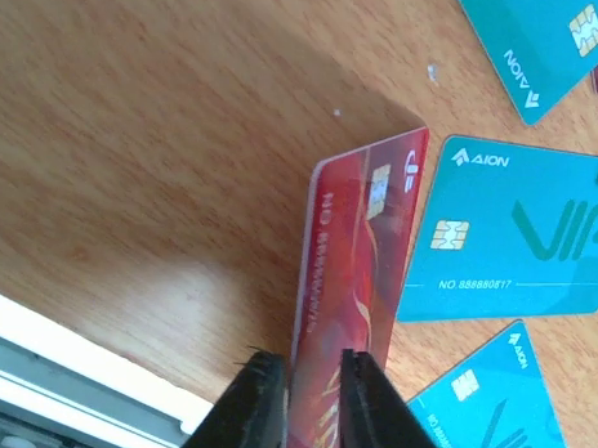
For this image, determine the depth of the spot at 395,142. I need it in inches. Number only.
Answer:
4.5
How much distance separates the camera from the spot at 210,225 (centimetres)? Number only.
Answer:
11.1
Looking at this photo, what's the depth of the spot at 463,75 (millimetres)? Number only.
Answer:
118
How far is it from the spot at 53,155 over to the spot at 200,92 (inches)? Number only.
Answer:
1.2
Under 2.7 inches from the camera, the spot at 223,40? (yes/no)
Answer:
No.
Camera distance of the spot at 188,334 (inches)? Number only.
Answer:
4.7
